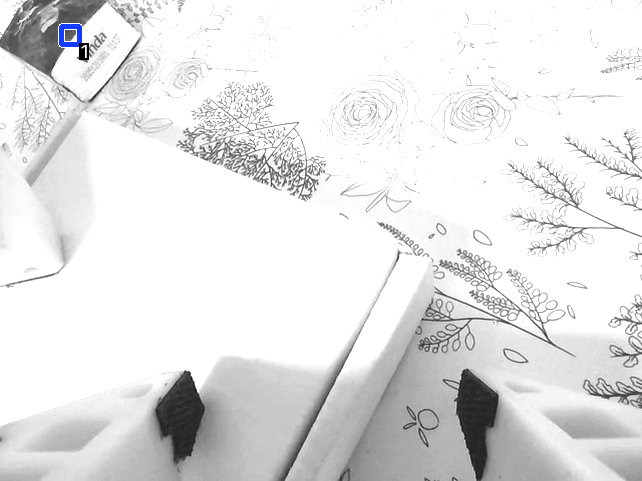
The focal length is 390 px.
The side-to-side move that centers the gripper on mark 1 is 0.135 metres left.
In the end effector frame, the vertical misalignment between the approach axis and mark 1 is 0.083 metres up.
